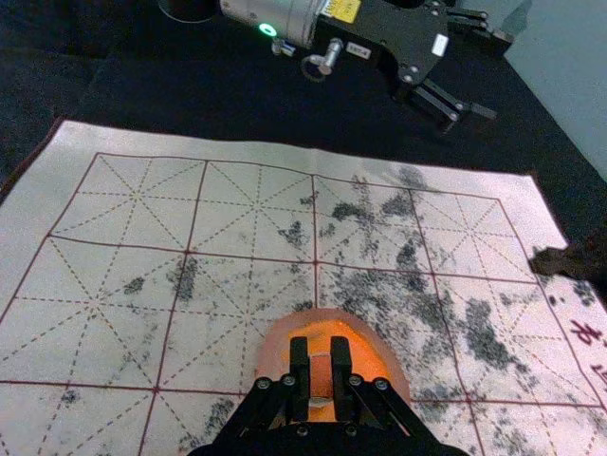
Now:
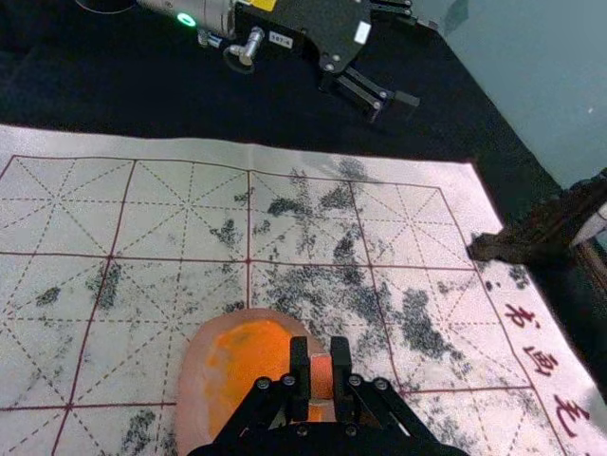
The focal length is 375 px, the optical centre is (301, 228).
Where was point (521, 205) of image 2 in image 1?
[584, 221]
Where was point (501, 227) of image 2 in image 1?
[564, 242]
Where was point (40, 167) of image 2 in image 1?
[121, 164]
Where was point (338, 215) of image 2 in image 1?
[399, 222]
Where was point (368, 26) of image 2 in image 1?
[445, 38]
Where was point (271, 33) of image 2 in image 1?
[350, 44]
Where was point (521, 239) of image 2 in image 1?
[588, 255]
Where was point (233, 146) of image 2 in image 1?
[297, 151]
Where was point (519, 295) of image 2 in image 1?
[585, 312]
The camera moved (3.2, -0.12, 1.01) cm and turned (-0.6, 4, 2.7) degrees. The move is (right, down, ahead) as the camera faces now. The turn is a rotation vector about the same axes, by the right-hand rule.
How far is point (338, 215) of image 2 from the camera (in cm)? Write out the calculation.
In image 1: (399, 222)
Lens distortion: small
Without the rotation = (399, 222) rotated by (0.6, -4, -2.7) degrees = (371, 214)
Disparity in x = 371 - 338 = 33 px
Pixels from centre = 371 - 301 = 70 px
Depth = (focal length · move right - pixels from centre · move ahead) / disparity = (375 · 3.2 - 70 · 1.01) / 33 = (1200 - 70.7) / 33 = 1129.3 / 33 = 34.2 cm
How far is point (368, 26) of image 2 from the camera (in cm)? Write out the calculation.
In image 1: (445, 38)
Lens distortion: small
Without the rotation = (445, 38) rotated by (0.6, -4, -2.7) degrees = (407, 32)
Disparity in x = 407 - 368 = 39 px
Pixels from centre = 407 - 301 = 106 px
Depth = (focal length · move right - pixels from centre · move ahead) / disparity = (375 · 3.2 - 106 · 1.01) / 39 = (1200 - 107.06) / 39 = 1092.94 / 39 = 28.0 cm
